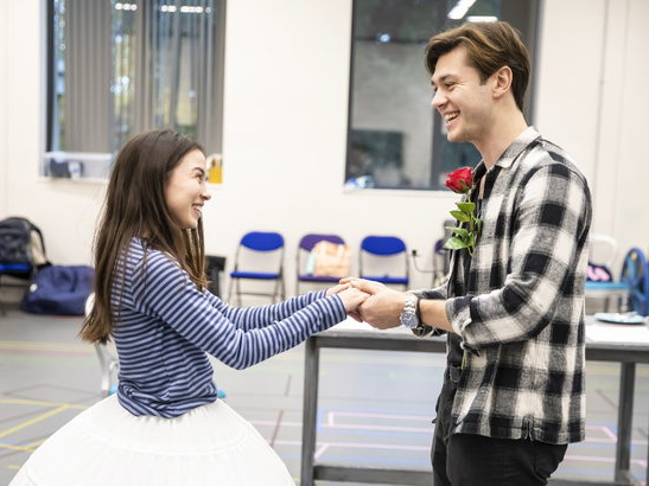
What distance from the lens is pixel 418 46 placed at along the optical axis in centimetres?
724

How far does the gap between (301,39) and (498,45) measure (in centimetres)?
557

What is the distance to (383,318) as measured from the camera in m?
1.53

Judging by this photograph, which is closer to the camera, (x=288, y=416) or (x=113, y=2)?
(x=288, y=416)

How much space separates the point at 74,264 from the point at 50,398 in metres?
3.41

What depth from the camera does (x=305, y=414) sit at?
251 cm

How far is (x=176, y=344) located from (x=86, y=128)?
6336 mm

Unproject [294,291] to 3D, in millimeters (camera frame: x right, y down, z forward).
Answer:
(-330, 535, 6848)

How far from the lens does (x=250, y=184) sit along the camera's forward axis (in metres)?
6.77

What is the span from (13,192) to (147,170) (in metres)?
6.21

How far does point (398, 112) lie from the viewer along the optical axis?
23.9 ft

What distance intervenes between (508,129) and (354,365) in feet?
11.8

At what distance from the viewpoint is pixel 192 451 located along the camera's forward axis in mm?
1350

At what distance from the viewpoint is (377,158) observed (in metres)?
7.29

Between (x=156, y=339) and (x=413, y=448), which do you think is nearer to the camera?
(x=156, y=339)

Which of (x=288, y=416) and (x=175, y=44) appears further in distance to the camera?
(x=175, y=44)

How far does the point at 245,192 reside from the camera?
6.78 m

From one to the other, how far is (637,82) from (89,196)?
6.09 m

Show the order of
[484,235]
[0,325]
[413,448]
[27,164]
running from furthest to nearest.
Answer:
1. [27,164]
2. [0,325]
3. [413,448]
4. [484,235]

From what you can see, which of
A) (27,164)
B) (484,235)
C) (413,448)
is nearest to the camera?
(484,235)

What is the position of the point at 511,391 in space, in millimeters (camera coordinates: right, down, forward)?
(399, 317, 1308)

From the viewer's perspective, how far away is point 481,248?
1.38 metres

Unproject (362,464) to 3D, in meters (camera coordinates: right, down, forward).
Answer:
(0.17, 0.99, 2.76)
